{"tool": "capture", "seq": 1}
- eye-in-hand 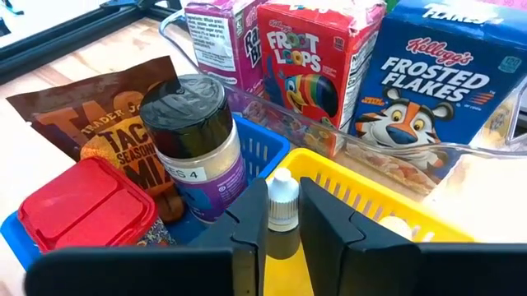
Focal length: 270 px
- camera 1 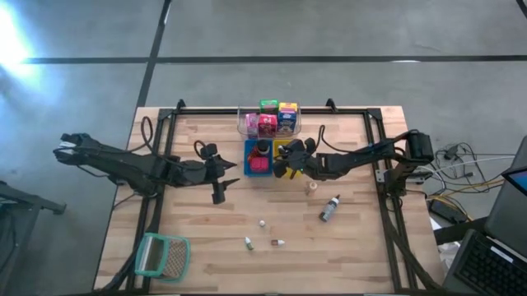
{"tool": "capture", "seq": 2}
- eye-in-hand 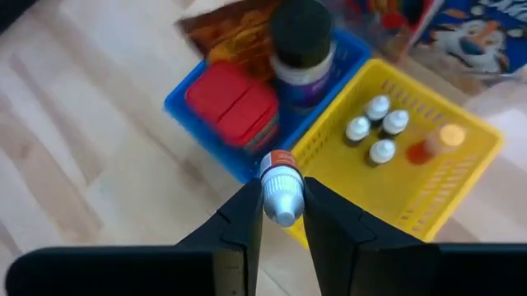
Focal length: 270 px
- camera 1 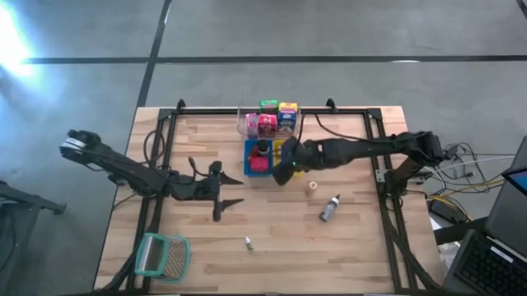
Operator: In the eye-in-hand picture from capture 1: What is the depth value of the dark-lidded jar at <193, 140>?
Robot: ~12.8 cm.
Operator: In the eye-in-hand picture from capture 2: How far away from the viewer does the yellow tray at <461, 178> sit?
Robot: ~19.0 cm.
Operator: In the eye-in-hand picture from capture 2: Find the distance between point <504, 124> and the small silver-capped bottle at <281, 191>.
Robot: ~26.1 cm.
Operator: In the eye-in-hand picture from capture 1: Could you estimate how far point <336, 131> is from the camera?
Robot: ~20.2 cm.
